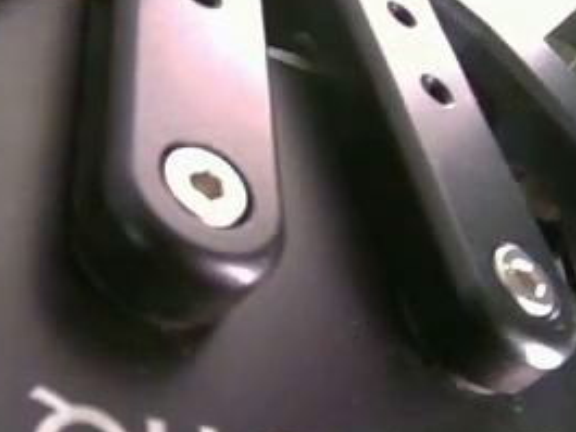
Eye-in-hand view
**Estimate the camera's range to pixel (177, 22).**
about 0.091 m

**Give me the range from the camera to pixel (11, 103).**
about 0.082 m

**Camera distance of pixel (472, 320)?**
about 0.087 m

